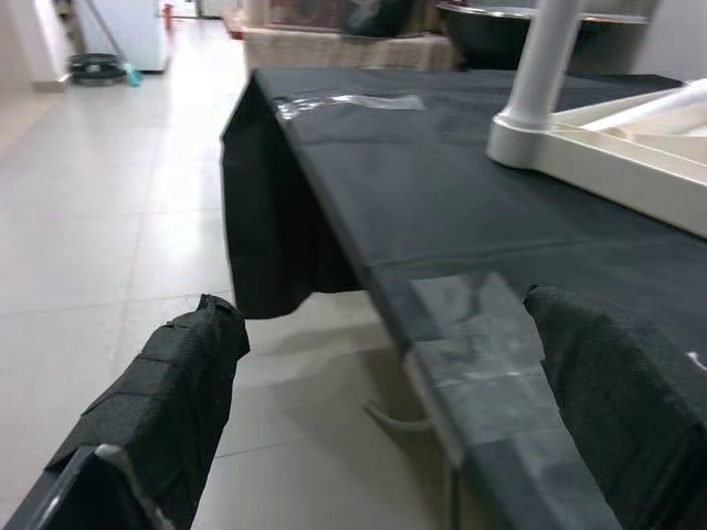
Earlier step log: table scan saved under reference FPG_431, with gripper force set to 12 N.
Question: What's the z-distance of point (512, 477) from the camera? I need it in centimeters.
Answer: 16.5 cm or so.

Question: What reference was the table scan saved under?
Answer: FPG_431

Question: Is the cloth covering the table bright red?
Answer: No, the table covering is black or dark grey.

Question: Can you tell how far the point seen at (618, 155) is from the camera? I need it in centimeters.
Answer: Depth: 37.2 cm.

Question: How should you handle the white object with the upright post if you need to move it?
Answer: Grip it firmly and lift it clear of the surface, so it doesn't drag or snag the covering beneath it.

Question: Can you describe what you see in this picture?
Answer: Between your two dark, wrapped gripper fingers is a table with a dark cover patched with clear tape, holding a white frame with an upright post, beside a pale tiled floor.

